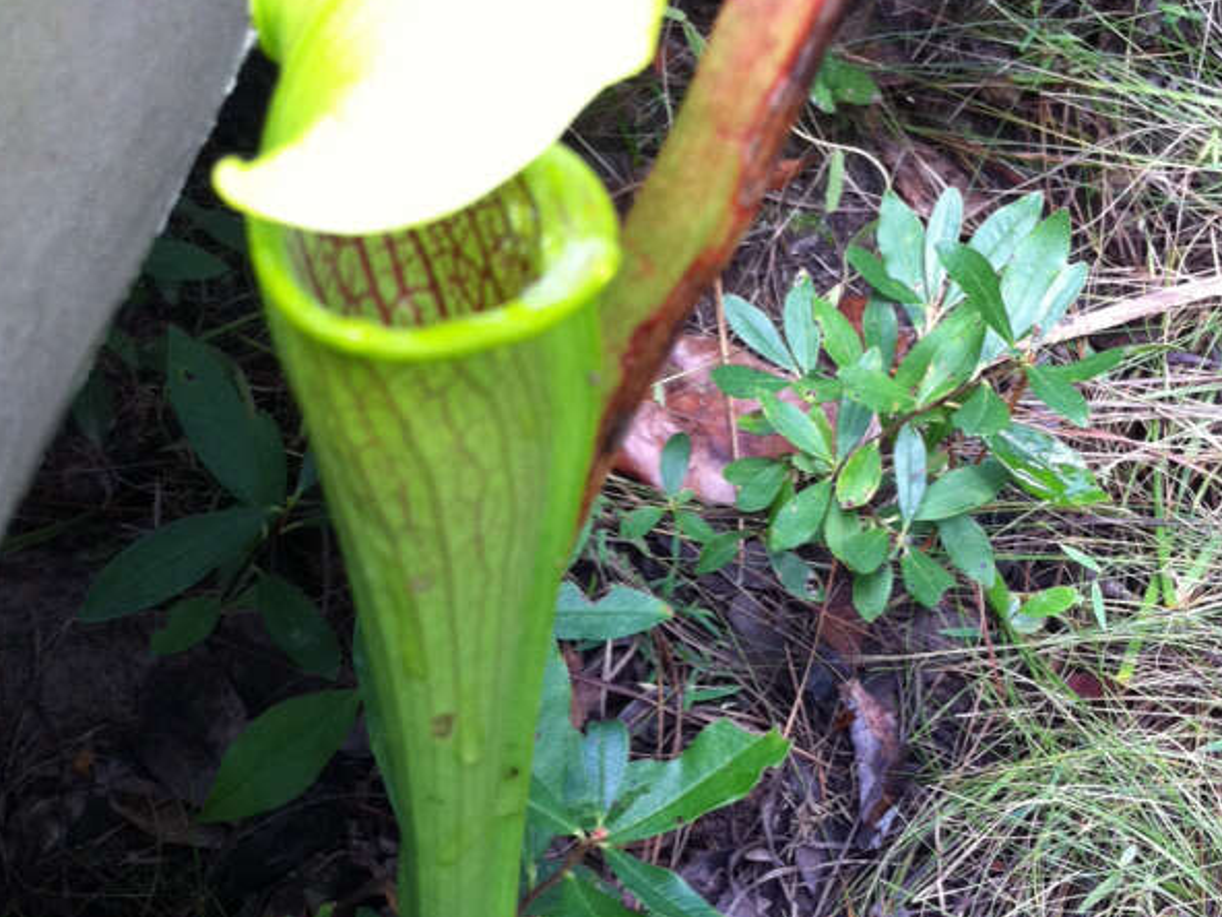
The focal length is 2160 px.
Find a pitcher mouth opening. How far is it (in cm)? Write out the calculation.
Pixel: (448, 267)
Opposite edges: (275, 304), (614, 234)
Apparent size = √((614 - 275)² + (304 - 234)²) = 346 px
True size ≈ 8.1 cm
Depth = focal length × true size / apparent size = 2160 × 8.1 / 346 = 50.6 cm
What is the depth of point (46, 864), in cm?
98.5
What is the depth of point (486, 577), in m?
0.510
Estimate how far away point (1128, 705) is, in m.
1.167
